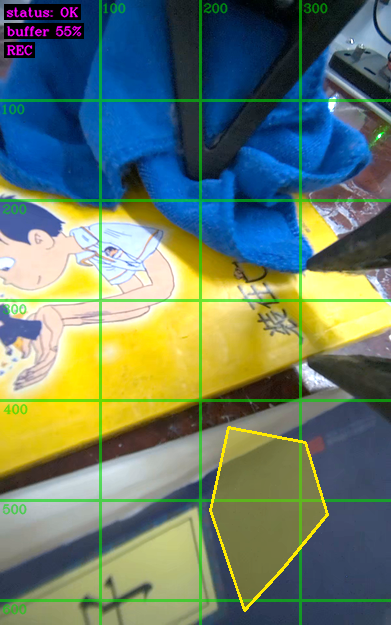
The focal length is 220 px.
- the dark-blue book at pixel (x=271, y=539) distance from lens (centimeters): 7.5
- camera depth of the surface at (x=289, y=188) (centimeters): 10.7
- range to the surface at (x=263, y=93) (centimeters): 8.8
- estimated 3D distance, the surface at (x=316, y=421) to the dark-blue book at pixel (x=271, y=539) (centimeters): 4.4
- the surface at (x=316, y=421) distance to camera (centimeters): 9.2
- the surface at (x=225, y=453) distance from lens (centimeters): 8.3
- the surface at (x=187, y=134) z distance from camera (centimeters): 9.3
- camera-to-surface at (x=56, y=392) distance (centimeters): 7.9
